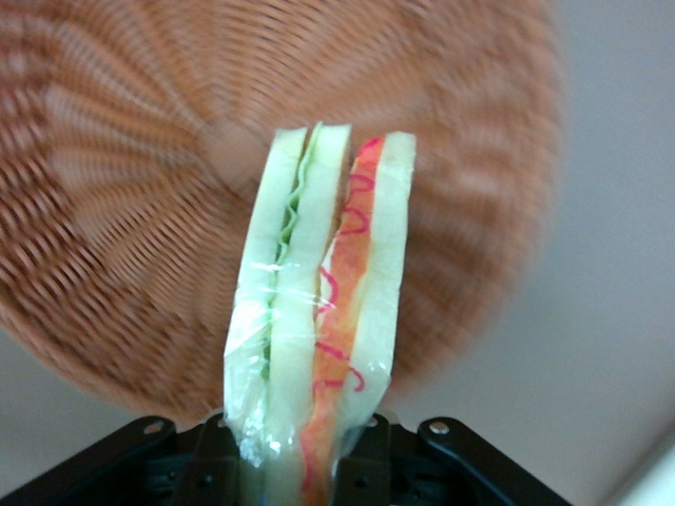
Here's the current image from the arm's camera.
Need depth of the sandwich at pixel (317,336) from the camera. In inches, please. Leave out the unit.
4.2

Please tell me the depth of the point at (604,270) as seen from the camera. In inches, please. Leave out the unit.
9.2

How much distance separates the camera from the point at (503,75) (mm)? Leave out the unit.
170

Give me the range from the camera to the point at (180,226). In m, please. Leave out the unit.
0.231

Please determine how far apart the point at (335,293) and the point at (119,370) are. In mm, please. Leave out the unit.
173

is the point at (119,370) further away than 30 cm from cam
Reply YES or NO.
NO.

